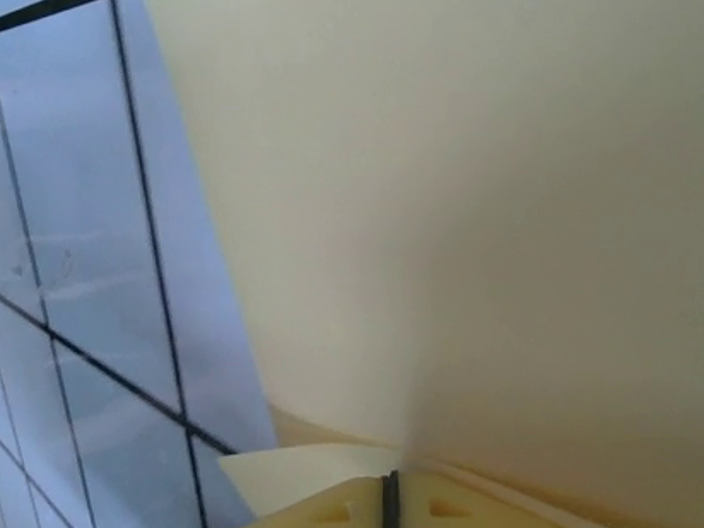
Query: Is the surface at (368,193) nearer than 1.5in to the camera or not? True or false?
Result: False.
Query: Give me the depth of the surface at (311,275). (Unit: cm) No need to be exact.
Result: 11cm.
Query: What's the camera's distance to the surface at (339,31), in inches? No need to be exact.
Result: 4in.
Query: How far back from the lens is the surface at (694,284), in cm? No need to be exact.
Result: 6cm.
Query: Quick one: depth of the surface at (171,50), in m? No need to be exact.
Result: 0.13m.
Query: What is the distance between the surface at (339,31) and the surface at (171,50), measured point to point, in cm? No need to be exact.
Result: 5cm.
